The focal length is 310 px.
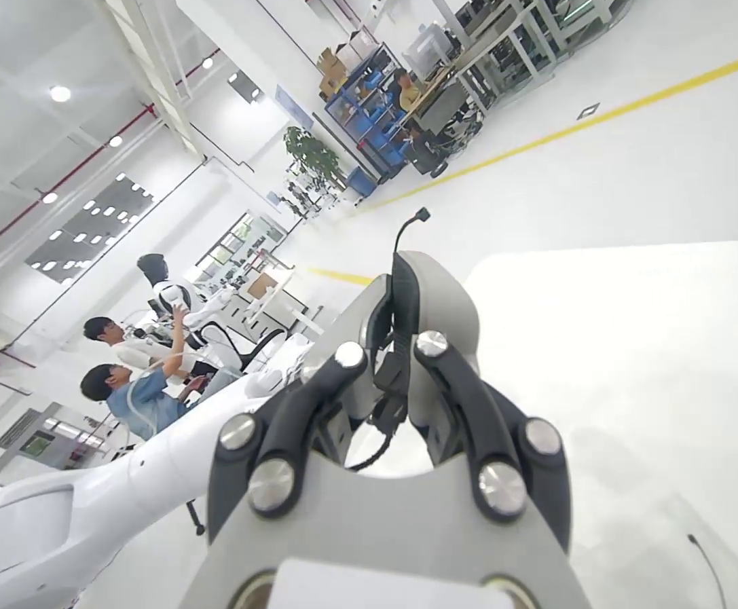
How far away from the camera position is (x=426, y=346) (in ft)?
0.271

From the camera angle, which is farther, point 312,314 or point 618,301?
point 312,314

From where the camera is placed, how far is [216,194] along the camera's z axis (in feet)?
19.357

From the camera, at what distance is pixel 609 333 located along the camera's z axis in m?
0.345

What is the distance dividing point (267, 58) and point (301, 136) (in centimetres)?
115.8

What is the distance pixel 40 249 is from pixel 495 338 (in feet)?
23.205

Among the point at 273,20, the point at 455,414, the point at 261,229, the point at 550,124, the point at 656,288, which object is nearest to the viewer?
the point at 455,414

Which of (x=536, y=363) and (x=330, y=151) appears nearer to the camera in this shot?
(x=536, y=363)

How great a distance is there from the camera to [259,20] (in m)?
3.908

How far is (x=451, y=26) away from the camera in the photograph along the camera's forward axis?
305.3 centimetres

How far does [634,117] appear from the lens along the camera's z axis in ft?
4.937

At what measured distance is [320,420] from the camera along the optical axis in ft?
0.244

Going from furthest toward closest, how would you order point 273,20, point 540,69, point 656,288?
point 273,20
point 540,69
point 656,288

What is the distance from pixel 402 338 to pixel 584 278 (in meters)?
0.425

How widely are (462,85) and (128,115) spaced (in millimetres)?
5917

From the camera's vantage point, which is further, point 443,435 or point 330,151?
point 330,151

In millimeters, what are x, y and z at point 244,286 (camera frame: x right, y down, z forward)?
(-1118, -188, 2836)

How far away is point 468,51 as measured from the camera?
9.652ft

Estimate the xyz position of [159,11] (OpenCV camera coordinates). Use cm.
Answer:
(-310.8, -437.6, 425.9)

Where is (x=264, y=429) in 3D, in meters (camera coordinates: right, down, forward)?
(-0.025, 0.029, 0.079)

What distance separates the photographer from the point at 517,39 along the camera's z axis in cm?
259.3

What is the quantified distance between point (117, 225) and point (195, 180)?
1464 millimetres

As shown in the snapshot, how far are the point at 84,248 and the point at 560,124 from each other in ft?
22.798
